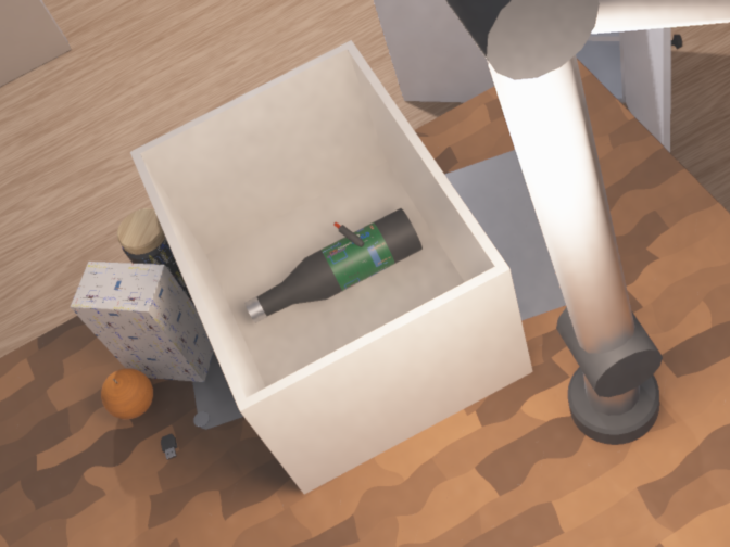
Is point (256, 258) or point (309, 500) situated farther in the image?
point (256, 258)

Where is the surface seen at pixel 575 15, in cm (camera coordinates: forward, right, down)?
(61.8, 12.7, -15.5)

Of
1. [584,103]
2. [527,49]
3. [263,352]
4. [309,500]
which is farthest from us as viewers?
[263,352]

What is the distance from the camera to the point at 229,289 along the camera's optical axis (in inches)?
53.86

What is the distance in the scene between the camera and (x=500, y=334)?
3.630 ft

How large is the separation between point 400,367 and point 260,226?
16.61 inches

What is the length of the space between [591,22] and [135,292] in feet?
2.308

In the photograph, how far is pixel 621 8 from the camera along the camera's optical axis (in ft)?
2.120

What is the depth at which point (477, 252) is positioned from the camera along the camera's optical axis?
1.087 meters

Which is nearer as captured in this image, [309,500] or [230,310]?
[309,500]

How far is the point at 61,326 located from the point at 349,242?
425 millimetres

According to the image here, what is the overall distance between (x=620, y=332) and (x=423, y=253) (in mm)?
403

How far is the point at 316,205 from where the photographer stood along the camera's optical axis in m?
1.412

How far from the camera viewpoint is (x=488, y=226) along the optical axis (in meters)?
1.327

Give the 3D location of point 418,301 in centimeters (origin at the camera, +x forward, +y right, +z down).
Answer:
(128.7, 6.7, 3.5)

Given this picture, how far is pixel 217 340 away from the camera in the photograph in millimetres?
1059

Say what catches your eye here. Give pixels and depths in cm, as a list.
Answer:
- bottle (341, 265): 127.8 cm
- box (145, 319): 117.9 cm
- plug (168, 446): 125.3 cm

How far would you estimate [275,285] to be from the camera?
1.301m
